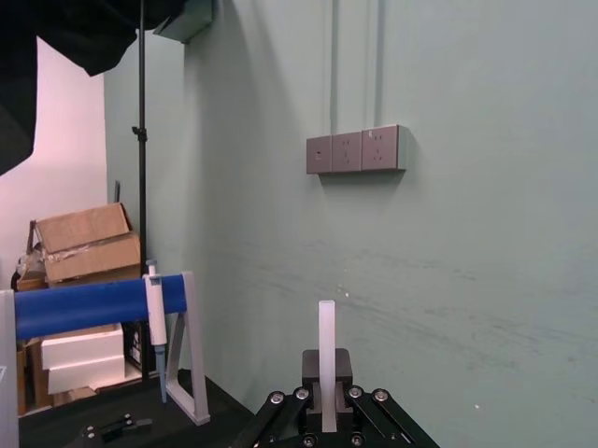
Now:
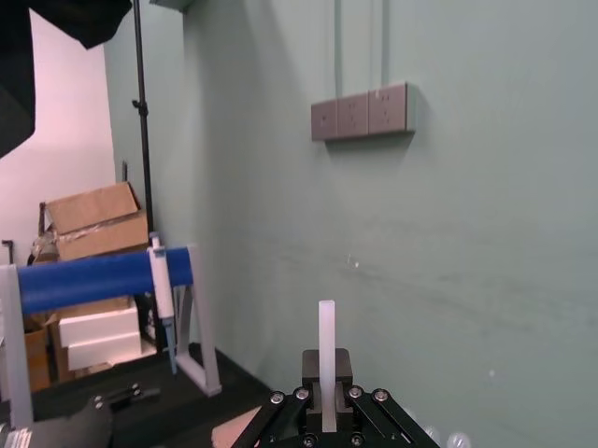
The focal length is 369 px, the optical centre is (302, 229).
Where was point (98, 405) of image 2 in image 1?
[90, 435]
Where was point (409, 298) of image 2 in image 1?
[398, 330]
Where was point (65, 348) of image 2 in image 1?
[46, 371]
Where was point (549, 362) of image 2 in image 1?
[532, 398]
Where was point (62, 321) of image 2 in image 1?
[44, 342]
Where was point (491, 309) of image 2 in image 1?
[476, 344]
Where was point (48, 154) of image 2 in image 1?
[40, 172]
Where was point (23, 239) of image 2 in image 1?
[8, 256]
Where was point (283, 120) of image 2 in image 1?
[279, 152]
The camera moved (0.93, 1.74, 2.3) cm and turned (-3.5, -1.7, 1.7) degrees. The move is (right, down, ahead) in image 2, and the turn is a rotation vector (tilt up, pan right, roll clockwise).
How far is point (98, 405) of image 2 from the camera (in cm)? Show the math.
Same point in image 1: (90, 435)
Lens distortion: small
With the camera's turn undone = (90, 435) rotated by (3.5, 1.7, -1.7) degrees = (116, 409)
Disparity in x = 116 − 98 = 18 px
Pixels from centre = 116 − 302 = -186 px
Depth = (focal length × move right − pixels from centre × move ahead) ÷ disparity = (369 × 0.93 − (-186) × 2.3) ÷ 18 = (343.17 − (-427.8)) ÷ 18 = 770.97 ÷ 18 = 42.8 cm
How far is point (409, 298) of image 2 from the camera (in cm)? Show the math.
Same point in image 1: (398, 330)
Lens distortion: small
With the camera's turn undone = (398, 330) rotated by (3.5, 1.7, -1.7) degrees = (411, 304)
Disparity in y = 304 − 298 = 6 px, too small to triangulate
Depth by eye ≈ 75.8 cm
